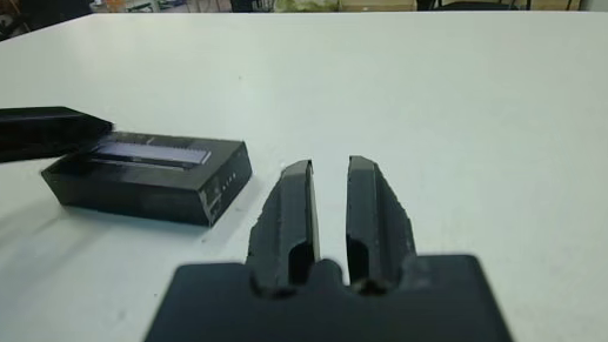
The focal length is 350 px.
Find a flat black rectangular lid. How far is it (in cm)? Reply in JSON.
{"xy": [148, 175], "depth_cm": 19.9}
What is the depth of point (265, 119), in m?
0.311
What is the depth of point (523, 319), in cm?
14.0
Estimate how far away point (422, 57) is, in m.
0.423
